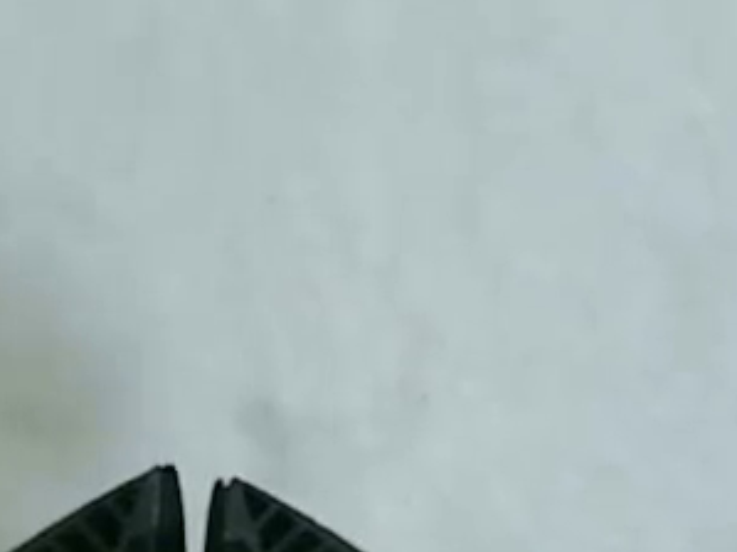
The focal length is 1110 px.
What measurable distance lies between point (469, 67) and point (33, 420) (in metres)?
0.071

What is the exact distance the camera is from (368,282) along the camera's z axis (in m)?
0.143

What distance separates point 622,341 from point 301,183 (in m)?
0.046

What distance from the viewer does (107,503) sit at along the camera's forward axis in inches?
4.62

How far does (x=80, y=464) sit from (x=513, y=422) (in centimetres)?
5.7

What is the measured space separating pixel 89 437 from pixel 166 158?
0.123 feet

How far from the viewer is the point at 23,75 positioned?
13.5cm

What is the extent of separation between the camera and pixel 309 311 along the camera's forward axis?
143mm

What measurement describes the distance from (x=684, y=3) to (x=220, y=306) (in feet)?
0.223

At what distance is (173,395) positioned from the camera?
0.142m

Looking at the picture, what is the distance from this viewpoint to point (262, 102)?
0.457 ft

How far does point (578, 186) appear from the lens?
0.145 metres

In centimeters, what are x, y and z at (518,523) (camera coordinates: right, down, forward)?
(2.0, 3.3, 14.9)

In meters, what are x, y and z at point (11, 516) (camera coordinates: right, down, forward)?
(-0.047, 0.032, 0.141)

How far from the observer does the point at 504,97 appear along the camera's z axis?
14.3cm

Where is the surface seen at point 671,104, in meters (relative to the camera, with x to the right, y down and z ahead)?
(0.037, -0.021, 0.145)

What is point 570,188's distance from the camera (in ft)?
0.476

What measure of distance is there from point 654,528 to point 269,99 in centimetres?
7.6
